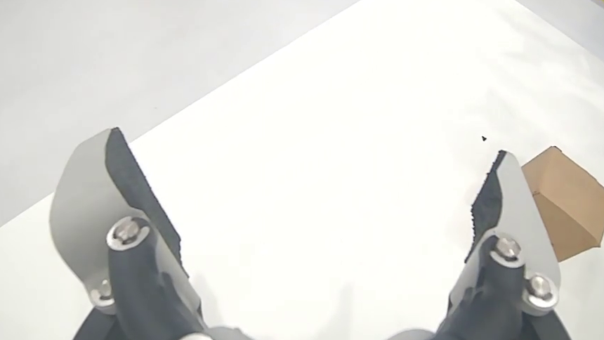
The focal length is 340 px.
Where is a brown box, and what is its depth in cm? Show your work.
Pixel: (573, 204)
Edge pixels: (553, 146), (593, 247)
Size in the image = √((593 - 553)² + (247 - 146)²) = 109 px
True size ≈ 10.6 cm
Depth = focal length × true size / size in the image = 340 × 10.6 / 109 = 33.1 cm
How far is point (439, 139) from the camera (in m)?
0.431
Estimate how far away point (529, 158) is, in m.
0.456
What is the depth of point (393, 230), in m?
0.340
